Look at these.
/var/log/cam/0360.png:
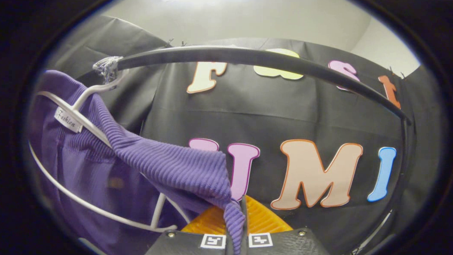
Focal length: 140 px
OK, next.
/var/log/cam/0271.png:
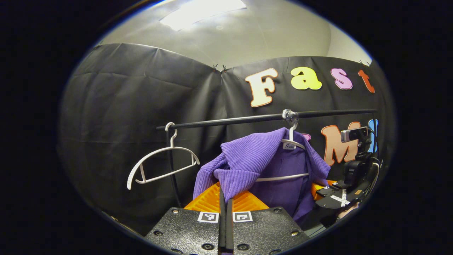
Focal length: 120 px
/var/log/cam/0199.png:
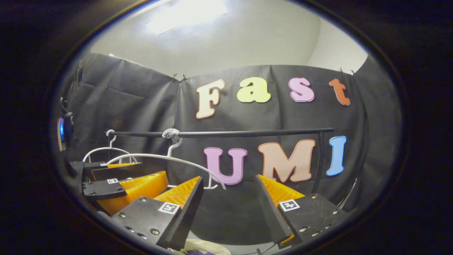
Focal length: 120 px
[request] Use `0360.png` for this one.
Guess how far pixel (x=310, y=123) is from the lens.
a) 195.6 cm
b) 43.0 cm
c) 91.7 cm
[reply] b) 43.0 cm
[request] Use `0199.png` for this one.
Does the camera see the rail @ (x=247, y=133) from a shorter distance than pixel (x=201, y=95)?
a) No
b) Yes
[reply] b) Yes
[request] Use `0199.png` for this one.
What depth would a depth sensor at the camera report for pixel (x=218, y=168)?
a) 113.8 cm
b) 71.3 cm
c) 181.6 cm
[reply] b) 71.3 cm
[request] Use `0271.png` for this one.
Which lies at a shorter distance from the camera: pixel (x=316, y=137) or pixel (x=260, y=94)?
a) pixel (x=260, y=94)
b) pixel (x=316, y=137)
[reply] b) pixel (x=316, y=137)
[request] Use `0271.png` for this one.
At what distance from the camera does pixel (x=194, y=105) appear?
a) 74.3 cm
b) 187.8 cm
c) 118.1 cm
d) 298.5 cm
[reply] a) 74.3 cm
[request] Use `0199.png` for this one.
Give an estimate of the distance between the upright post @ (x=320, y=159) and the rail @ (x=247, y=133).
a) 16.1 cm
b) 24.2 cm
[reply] b) 24.2 cm
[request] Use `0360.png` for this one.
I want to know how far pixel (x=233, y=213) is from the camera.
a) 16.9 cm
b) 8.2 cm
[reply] b) 8.2 cm
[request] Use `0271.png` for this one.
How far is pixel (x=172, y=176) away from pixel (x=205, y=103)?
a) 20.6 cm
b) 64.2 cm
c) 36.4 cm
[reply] b) 64.2 cm
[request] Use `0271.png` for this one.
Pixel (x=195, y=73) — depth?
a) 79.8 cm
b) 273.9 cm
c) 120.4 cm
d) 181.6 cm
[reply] a) 79.8 cm
